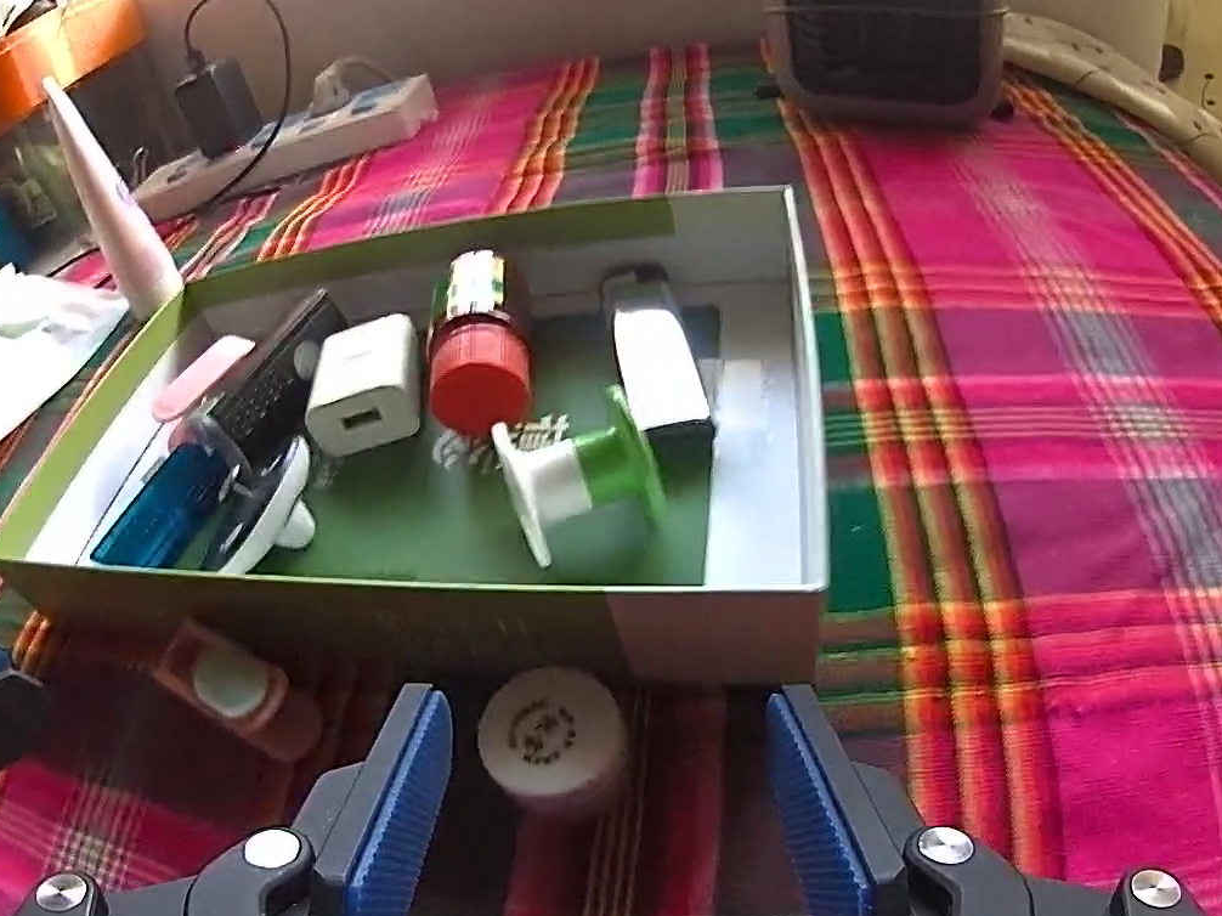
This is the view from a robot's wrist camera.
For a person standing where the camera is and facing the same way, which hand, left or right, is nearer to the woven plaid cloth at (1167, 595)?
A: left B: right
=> B
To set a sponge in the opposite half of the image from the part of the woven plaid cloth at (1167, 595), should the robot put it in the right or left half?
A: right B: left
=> B
